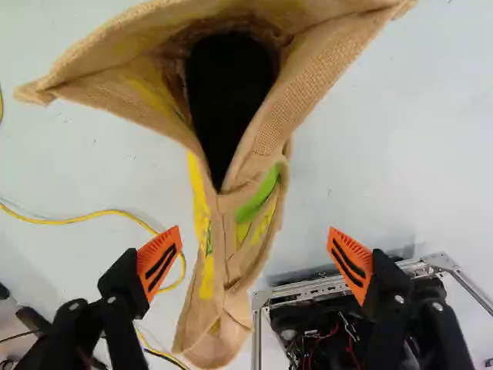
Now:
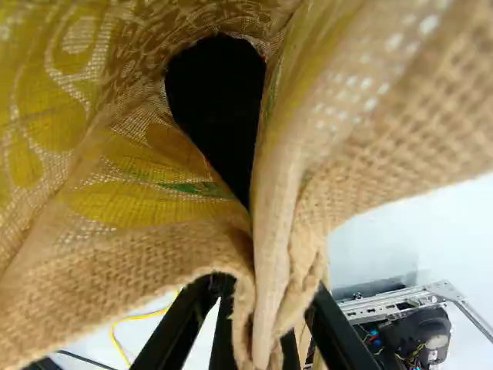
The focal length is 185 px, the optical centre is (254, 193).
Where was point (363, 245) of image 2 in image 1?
[362, 220]
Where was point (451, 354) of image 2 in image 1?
hidden
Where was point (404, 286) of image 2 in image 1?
[401, 258]
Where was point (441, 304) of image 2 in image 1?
[437, 274]
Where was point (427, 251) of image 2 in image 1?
[425, 224]
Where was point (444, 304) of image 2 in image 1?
[440, 275]
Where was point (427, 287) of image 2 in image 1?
[423, 259]
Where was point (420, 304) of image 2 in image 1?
[416, 274]
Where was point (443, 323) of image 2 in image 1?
[437, 292]
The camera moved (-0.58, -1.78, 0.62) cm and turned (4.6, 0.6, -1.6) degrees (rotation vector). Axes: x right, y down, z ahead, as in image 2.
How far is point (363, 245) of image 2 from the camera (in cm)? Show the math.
In image 1: (362, 220)
Lens distortion: small
Corrected for the turn = (362, 220) rotated by (-4.6, -0.6, 1.6) degrees = (360, 238)
Disparity in y = 238 - 245 = -7 px, too small to triangulate
Estimated depth: about 50.4 cm
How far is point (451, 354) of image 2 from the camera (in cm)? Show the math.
In image 1: hidden, so can't triangulate
Estimated depth: about 56.9 cm
